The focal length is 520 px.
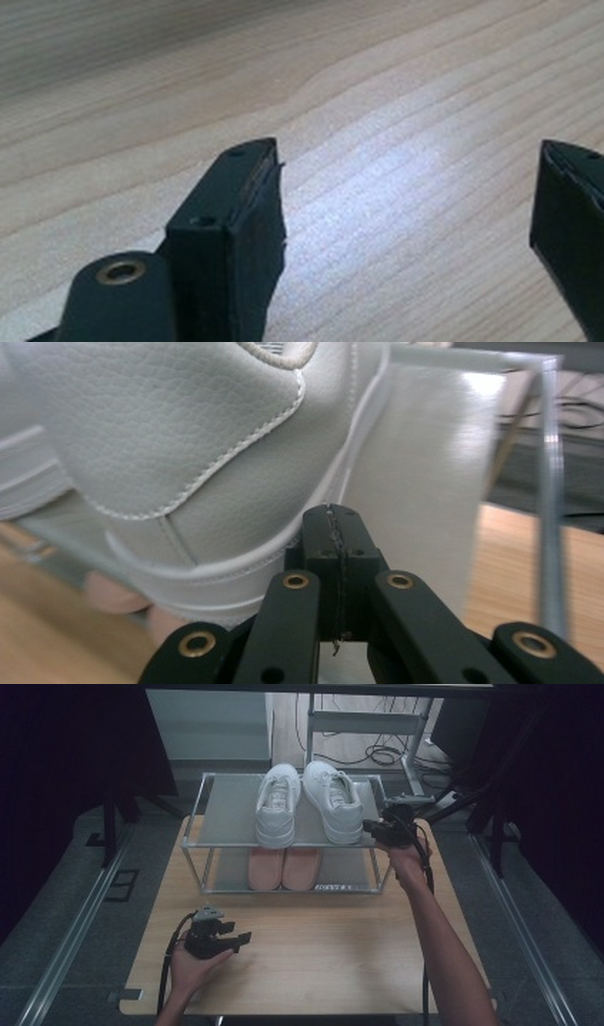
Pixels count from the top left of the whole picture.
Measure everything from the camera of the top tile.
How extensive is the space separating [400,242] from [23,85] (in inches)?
4.66

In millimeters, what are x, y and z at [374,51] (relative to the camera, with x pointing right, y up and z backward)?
(26, 43, -188)

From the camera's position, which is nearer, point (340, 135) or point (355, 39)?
point (340, 135)

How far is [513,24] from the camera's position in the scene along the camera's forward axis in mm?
205

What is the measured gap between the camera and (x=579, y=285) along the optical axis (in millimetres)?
84

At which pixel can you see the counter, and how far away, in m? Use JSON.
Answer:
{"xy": [444, 54], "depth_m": 0.192}

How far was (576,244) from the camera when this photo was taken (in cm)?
8.5

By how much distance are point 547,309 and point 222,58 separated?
0.425ft

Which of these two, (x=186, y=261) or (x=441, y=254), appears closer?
(x=186, y=261)

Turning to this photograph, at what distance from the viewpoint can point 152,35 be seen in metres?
0.178

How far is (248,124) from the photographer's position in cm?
16.7

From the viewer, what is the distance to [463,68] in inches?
7.47

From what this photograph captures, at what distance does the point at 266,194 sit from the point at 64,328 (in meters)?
0.040

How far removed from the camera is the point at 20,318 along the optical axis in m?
0.133

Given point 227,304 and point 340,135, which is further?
point 340,135

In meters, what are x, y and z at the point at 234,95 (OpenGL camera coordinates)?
(-0.021, 0.024, -0.171)

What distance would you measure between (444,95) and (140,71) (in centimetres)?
10.0

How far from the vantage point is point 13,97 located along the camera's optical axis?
16.1 centimetres
